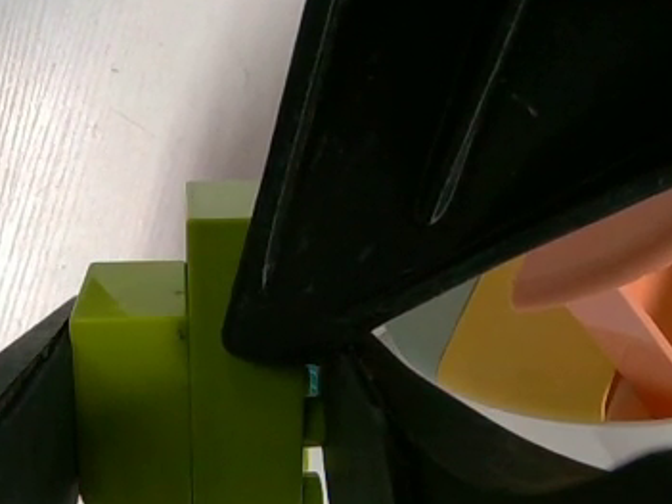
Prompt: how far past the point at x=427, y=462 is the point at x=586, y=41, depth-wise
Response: 2.1 centimetres

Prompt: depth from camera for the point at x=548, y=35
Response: 9.6 centimetres

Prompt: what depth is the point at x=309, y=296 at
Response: 11.3 centimetres

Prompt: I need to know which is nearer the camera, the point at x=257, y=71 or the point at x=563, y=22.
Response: The point at x=563, y=22

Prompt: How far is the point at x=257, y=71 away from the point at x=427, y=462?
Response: 35.0 centimetres

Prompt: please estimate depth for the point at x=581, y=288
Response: 25.3 centimetres

